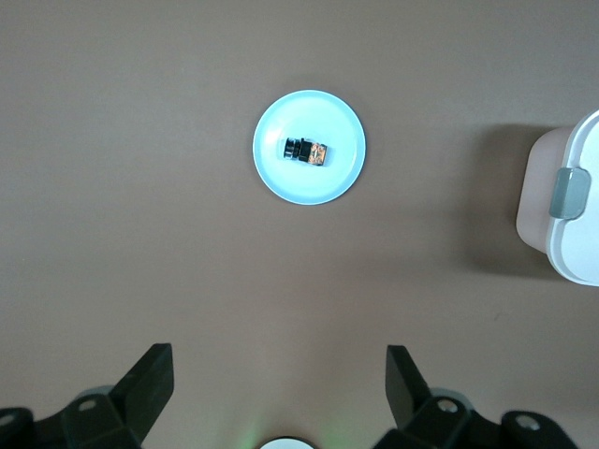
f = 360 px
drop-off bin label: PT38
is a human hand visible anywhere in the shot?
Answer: No, there's no human hand in view.
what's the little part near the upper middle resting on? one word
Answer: Plate
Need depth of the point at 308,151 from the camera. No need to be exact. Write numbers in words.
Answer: Fifty-nine centimetres.
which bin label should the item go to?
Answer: Bin PT38
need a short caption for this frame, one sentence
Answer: A small black and copper-coloured part on a pale blue plate, with a lidded container at the right edge.
